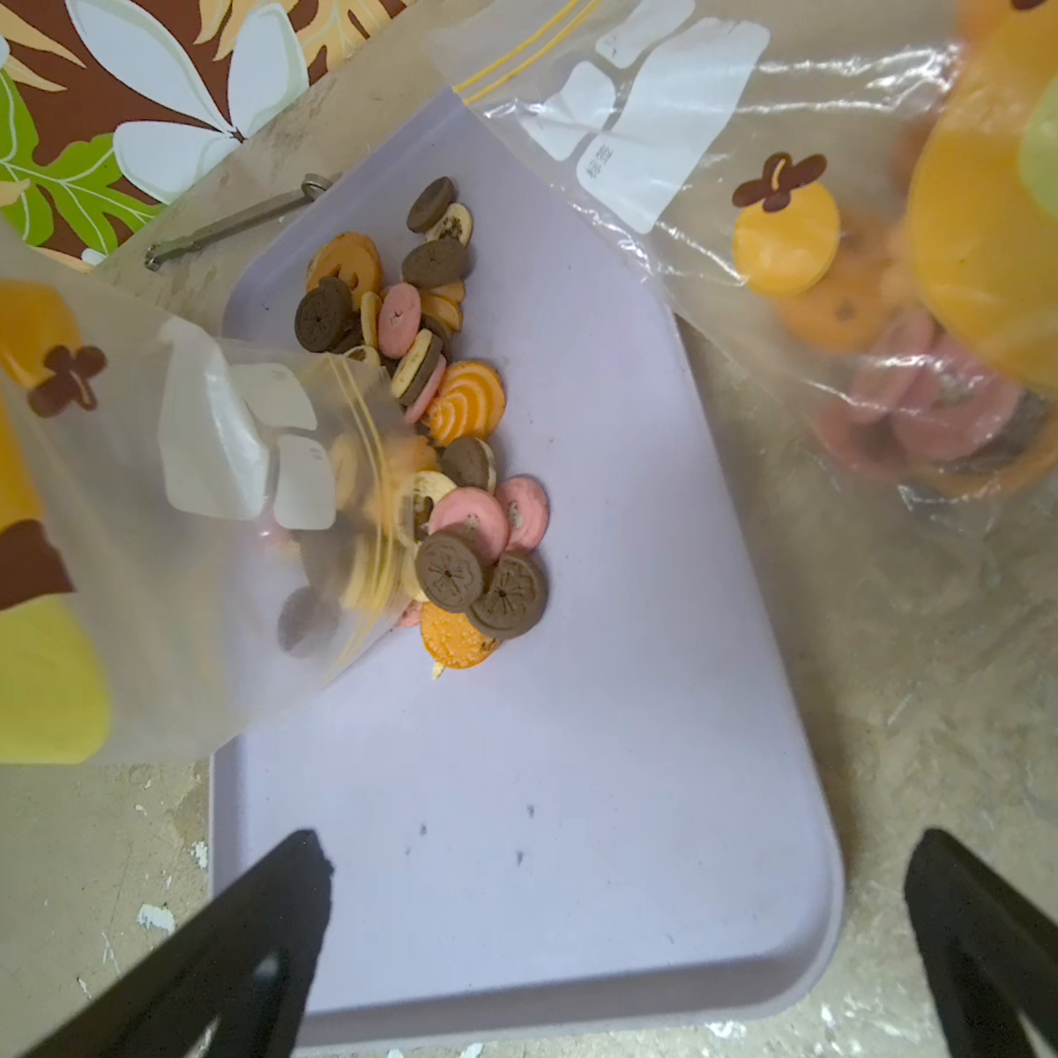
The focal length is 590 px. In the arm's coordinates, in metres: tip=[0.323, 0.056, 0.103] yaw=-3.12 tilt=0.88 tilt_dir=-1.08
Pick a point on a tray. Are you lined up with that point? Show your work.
Tray: pixel (551, 869)
Spot straight below the gripper: (767, 804)
Error right in the image ~ -0.075 m
Error up in the image ~ -0.023 m
Image right, in the arm's axes = (cos(yaw), sin(yaw)) = (cos(-3.12), sin(-3.12)) = (-1.000, -0.022)
Image up, in the arm's axes = (-sin(yaw), cos(yaw)) = (0.022, -1.000)
Move = error right * image right + error up * image up = -0.075 * (-1.000, -0.022) + (-0.023) * (0.022, -1.000) = (0.074, 0.025) m
Goal = tip + move = (0.323, 0.056) + (0.074, 0.025) = (0.397, 0.081) m
Distance to move = sqrt(0.074**2 + 0.025**2) = 0.078 m
Lined up (within 0.02 m)? 0.078 >= 0.02, so no
